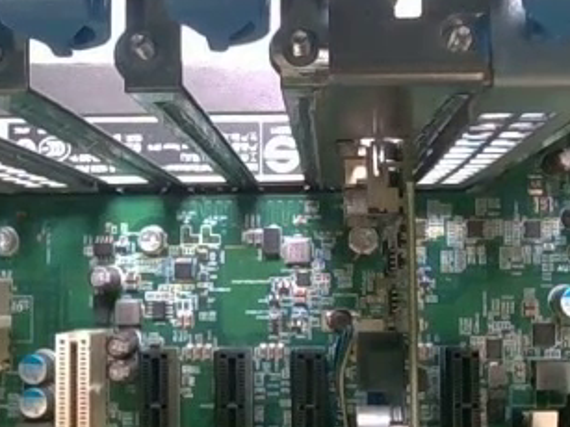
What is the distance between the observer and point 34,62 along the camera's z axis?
3.98 inches

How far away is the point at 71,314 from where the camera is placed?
205 millimetres

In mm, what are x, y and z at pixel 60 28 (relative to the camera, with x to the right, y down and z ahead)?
(-26, -22, 88)

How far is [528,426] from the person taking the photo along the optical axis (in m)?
0.179

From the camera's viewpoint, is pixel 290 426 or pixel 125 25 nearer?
pixel 125 25

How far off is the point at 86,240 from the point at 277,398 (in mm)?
69

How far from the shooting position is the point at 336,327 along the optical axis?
0.201 meters

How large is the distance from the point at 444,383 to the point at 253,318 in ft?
0.181

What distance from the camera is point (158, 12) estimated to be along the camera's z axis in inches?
3.76

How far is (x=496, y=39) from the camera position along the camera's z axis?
9.3cm

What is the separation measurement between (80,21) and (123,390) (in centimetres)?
13.6

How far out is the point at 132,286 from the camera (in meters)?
0.205

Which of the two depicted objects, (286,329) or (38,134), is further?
(286,329)

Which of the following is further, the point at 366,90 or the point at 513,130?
the point at 513,130

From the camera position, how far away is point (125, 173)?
0.182m

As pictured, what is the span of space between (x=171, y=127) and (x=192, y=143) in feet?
0.053

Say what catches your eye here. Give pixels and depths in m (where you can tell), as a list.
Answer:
- green motherboard (242, 301): 0.203 m
- thin green gpu card (411, 357)

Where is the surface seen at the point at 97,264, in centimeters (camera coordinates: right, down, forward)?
(-5.3, 1.5, 20.7)
